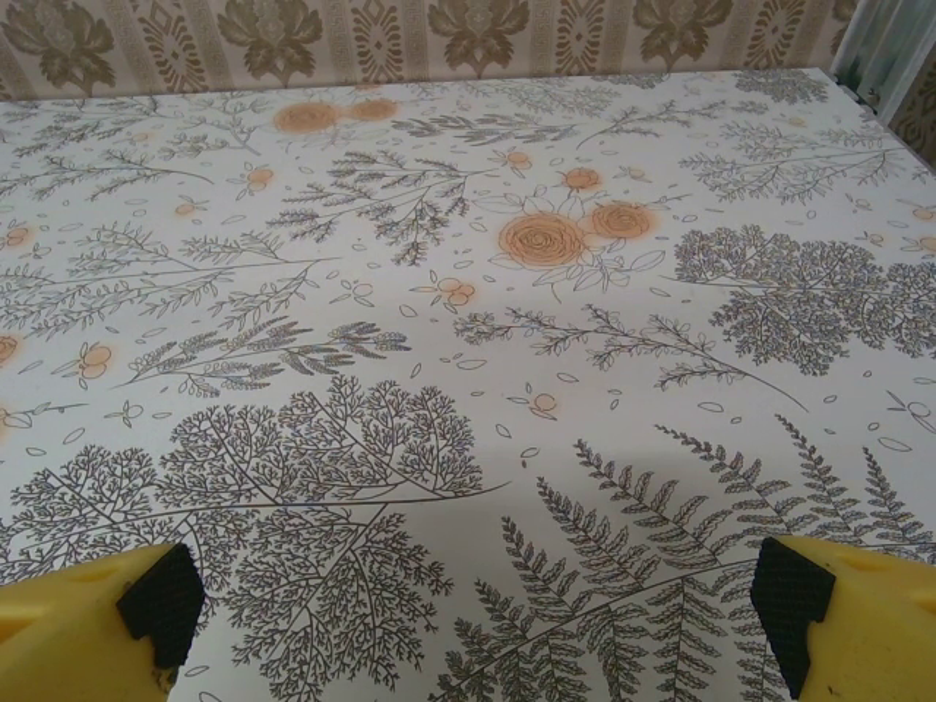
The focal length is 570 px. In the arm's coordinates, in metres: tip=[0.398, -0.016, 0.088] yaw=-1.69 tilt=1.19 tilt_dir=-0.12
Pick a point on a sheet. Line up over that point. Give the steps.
Sheet: at (473, 372)
Spot straight below the gripper: (484, 681)
Gap right in the picture ≈ -0.001 m
Gap up in the picture ≈ 0.104 m
Picture right, in the arm's axes = (cos(yaw), sin(yaw)) = (cos(-1.69), sin(-1.69)) = (-0.119, -0.993)
Picture up, in the arm's axes = (-sin(yaw), cos(yaw)) = (0.993, -0.119)
Move = gap right * picture right + gap up * picture up = -0.001 * (-0.119, -0.993) + 0.104 * (0.993, -0.119) = (0.103, -0.011) m
Goal = tip + move = (0.398, -0.016) + (0.103, -0.011) = (0.501, -0.027) m
Length of the move = sqrt(0.103^2 + (-0.011)^2) = 0.104 m
Lined up already (within 0.02 m)? 0.104 >= 0.02, so no
